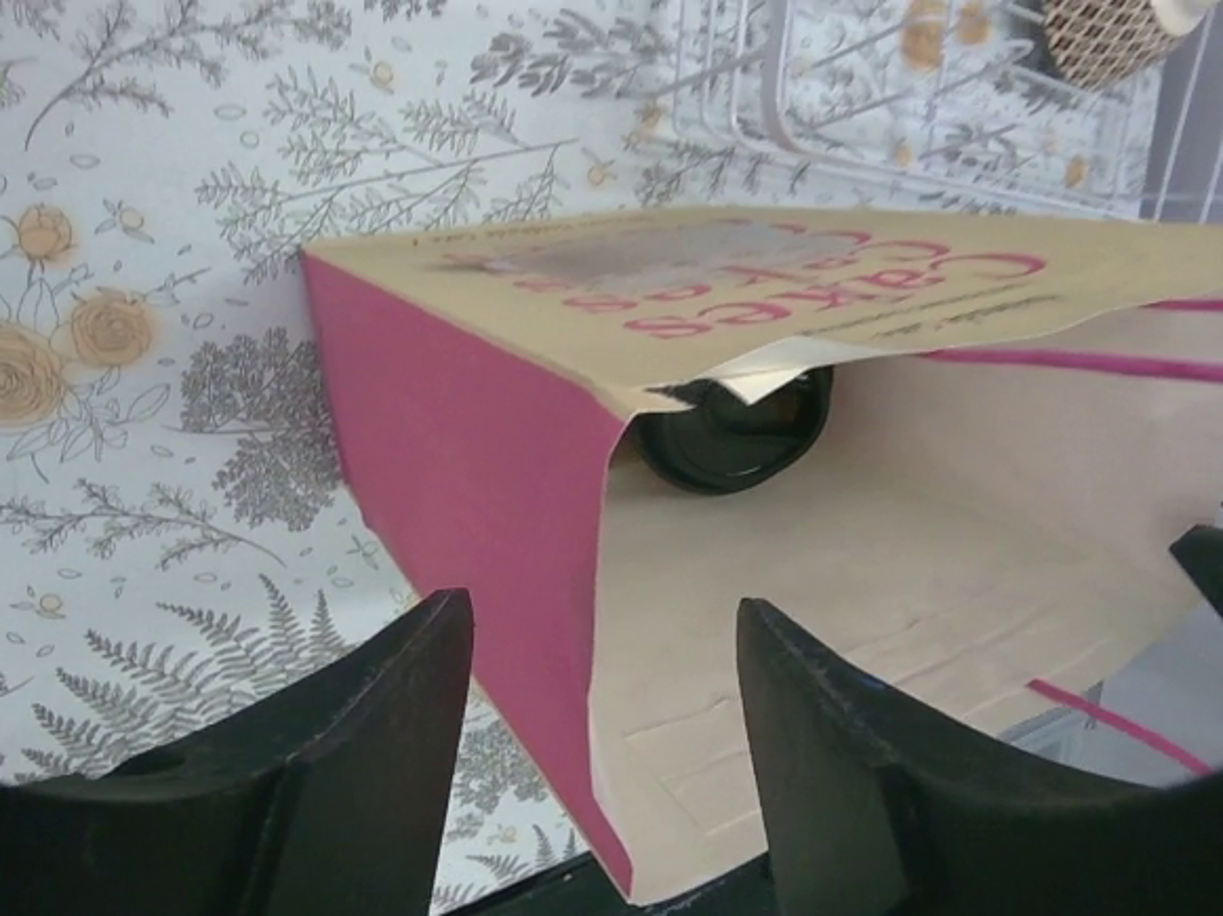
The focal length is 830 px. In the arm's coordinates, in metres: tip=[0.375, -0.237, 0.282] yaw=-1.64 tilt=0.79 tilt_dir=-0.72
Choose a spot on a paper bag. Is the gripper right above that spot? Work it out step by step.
Paper bag: pixel (973, 527)
Where the gripper would land: (534, 568)
Offset right in the picture ≈ 0.192 m
Offset up in the picture ≈ -0.029 m (as if seen from straight overhead; perspective puts the point's pixel above the landing spot)
Picture right, in the arm's axes = (cos(yaw), sin(yaw)) = (cos(-1.64), sin(-1.64)) = (-0.069, -0.998)
Picture up, in the arm's axes = (-sin(yaw), cos(yaw)) = (0.998, -0.069)
Move = offset right × picture right + offset up × picture up = 0.192 × (-0.069, -0.998) + (-0.029) × (0.998, -0.069) = (-0.042, -0.190) m
Target = tip + move = (0.375, -0.237) + (-0.042, -0.190) = (0.333, -0.427) m
Length of the move = √((-0.042)² + (-0.190)²) = 0.195 m
Lined up (within 0.02 m)? 0.195 ≥ 0.02, so no
